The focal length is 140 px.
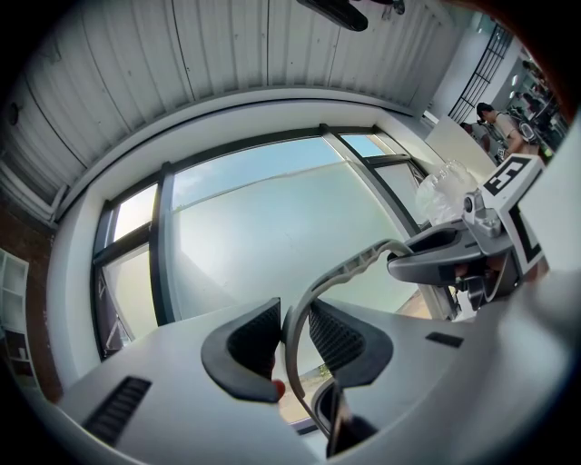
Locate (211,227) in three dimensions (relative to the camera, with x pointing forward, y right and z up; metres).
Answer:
(0.808, -0.519, 0.012)

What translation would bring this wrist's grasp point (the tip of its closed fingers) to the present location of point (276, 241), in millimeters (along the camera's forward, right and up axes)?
(690, -97, -16)

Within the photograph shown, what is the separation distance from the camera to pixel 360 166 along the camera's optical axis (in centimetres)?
103.1

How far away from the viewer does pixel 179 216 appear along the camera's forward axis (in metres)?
0.824

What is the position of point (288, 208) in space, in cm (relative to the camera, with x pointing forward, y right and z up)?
(89.8, -2.2, 14.0)

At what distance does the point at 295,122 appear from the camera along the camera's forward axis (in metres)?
1.173

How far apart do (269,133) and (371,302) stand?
163.8cm

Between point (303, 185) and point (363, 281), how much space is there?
2.515 feet

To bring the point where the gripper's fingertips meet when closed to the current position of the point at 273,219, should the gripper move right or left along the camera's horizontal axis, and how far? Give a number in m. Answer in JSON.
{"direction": "left", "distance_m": 0.121}

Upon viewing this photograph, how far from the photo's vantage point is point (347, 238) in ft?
2.737

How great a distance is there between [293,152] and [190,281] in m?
1.292

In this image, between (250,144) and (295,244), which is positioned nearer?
(295,244)

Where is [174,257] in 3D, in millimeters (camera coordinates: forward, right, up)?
(706, -743, -179)

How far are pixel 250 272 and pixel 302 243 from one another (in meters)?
0.343

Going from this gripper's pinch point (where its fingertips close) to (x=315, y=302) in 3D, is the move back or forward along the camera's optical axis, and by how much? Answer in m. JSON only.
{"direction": "back", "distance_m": 0.023}

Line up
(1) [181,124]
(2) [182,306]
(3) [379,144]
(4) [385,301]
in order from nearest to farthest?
(2) [182,306] → (4) [385,301] → (1) [181,124] → (3) [379,144]

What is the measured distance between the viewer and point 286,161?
3.624 ft

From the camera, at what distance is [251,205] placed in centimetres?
89.1

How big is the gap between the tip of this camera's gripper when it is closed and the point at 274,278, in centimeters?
64.7

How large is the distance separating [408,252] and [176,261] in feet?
3.424

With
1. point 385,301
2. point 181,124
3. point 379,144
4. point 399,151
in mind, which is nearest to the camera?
point 385,301

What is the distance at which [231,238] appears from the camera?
788mm

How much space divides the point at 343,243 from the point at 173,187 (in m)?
1.421

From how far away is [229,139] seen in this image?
107.2cm

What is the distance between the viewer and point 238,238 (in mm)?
791

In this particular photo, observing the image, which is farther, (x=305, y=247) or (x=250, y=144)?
(x=250, y=144)

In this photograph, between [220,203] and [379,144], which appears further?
[379,144]
